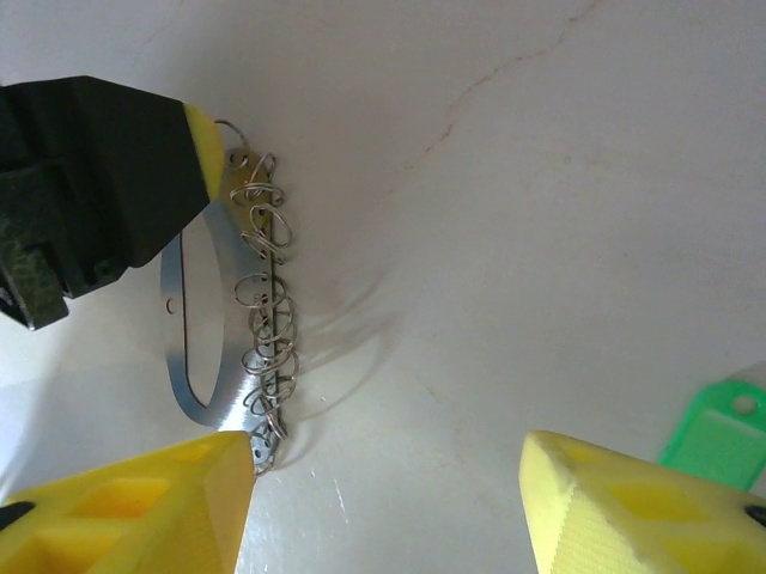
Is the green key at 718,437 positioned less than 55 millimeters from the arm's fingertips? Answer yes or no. No.
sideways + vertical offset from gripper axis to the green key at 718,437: Right by 95 millimeters, down by 26 millimeters.
